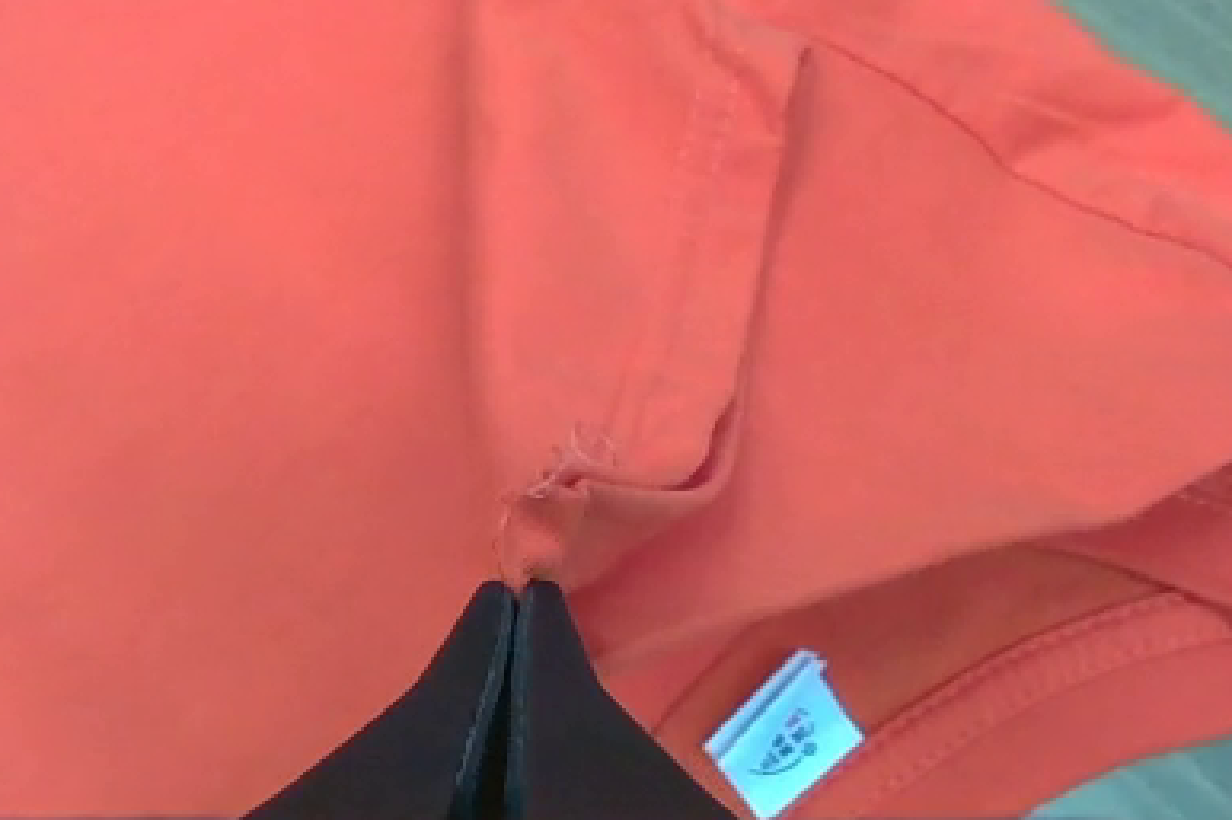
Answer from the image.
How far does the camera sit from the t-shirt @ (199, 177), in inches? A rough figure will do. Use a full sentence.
The distance between the lens and the t-shirt @ (199, 177) is 10 inches.

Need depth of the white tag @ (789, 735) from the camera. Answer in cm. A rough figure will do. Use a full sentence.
In this image, the depth of the white tag @ (789, 735) is roughly 23 centimetres.

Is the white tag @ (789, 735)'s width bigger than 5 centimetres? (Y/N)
N

